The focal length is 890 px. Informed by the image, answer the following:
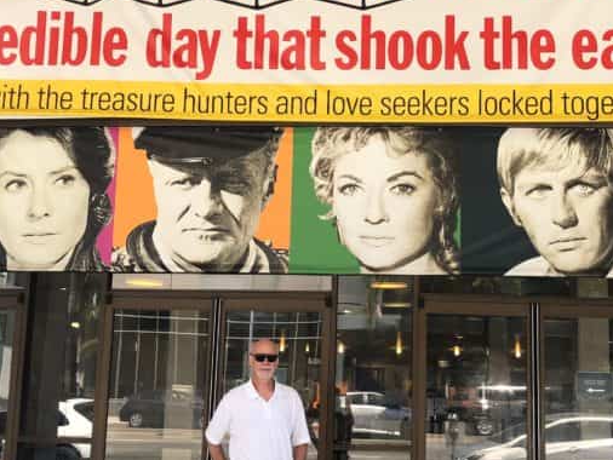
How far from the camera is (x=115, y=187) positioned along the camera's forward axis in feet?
22.9

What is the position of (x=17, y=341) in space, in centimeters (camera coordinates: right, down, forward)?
(-244, 95, 773)

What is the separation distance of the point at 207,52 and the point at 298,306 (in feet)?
7.08

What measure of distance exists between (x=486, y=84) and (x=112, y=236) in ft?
9.99

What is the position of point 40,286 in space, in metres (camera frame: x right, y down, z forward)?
(-2.28, 0.49, 7.86)

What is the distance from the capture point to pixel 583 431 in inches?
279

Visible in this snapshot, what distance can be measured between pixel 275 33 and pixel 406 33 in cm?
98

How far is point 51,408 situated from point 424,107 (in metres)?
4.06

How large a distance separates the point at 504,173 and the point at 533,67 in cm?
81

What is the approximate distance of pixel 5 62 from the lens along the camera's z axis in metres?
6.86

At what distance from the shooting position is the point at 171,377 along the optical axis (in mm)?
7507

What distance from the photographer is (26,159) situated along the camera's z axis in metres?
7.19

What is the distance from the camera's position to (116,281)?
25.1ft

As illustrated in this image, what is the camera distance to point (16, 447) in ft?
25.0

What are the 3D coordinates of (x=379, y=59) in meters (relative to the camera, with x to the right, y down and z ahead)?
(0.55, -1.26, 6.60)

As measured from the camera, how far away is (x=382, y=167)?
6764mm

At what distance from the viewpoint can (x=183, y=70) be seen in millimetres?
6747

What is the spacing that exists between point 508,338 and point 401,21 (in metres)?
2.68
